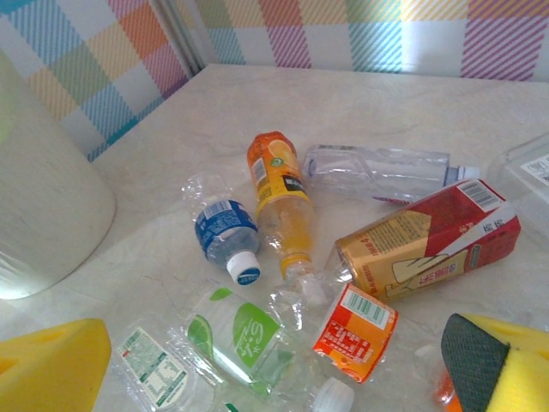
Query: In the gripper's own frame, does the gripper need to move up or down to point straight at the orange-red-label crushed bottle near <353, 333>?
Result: down
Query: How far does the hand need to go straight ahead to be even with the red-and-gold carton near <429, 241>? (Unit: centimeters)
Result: 16.0 centimeters
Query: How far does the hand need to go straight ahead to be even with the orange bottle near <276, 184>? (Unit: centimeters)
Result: 27.1 centimeters
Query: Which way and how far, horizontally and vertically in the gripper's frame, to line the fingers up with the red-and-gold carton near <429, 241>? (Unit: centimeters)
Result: right: 12.4 centimeters, down: 7.0 centimeters
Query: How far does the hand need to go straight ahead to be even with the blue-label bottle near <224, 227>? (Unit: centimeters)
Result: 23.4 centimeters
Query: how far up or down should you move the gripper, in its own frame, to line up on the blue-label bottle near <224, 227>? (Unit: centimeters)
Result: down: 9.9 centimeters
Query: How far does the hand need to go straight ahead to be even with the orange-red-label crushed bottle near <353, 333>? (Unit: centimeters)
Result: 10.0 centimeters
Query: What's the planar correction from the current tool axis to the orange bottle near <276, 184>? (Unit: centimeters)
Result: right: 0.4 centimeters, down: 6.7 centimeters
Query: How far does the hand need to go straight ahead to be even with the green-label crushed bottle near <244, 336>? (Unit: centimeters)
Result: 12.6 centimeters
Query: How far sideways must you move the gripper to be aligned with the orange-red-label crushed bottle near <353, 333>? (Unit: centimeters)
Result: right: 5.5 centimeters
